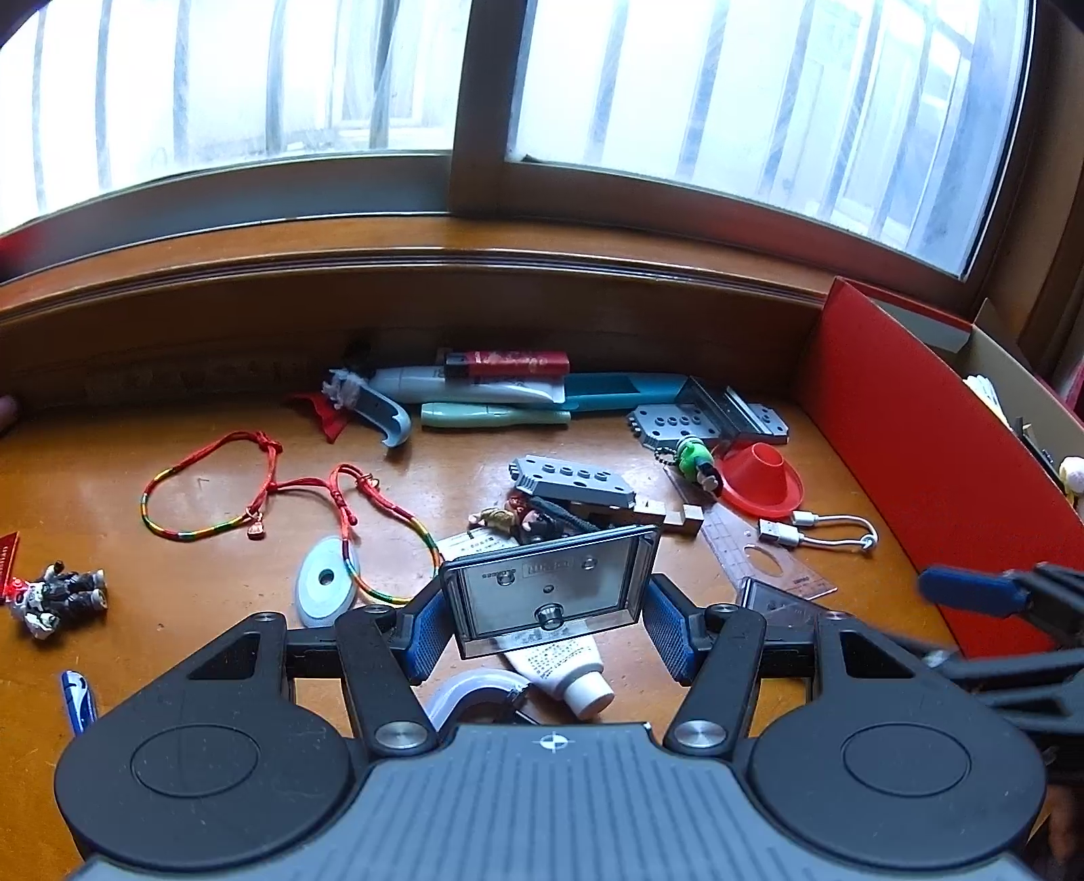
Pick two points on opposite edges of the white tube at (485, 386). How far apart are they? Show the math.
Actual size ≈ 12.9 cm
Edge pixels: (369, 383), (563, 388)
Size in pixels = √((563 - 369)² + (388 - 383)²) = 194 px
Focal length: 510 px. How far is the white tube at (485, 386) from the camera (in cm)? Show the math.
Distance from the camera = focal length · actual size / size in pixels = 510 · 12.9 / 194 = 33.9 cm
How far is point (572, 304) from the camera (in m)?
0.34
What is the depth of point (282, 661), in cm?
7.5
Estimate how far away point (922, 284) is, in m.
0.51
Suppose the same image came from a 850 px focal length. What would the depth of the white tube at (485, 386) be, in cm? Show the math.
Distance from the camera = focal length · actual size / size in pixels = 850 · 12.9 / 194 = 56.5 cm
